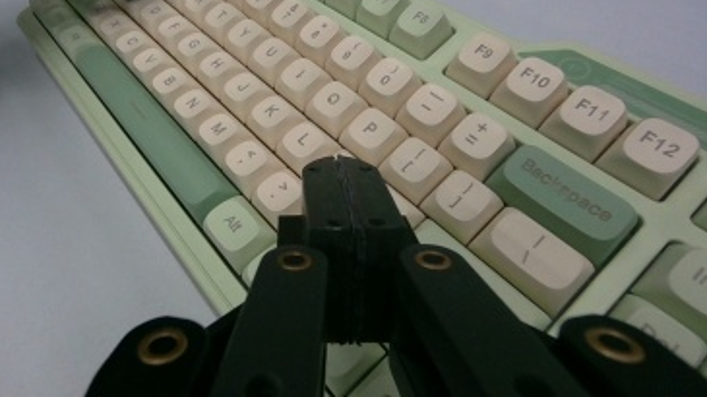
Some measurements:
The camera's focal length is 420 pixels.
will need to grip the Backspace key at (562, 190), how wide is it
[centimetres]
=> 1.7 centimetres
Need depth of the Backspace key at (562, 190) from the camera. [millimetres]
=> Close to 117 millimetres.
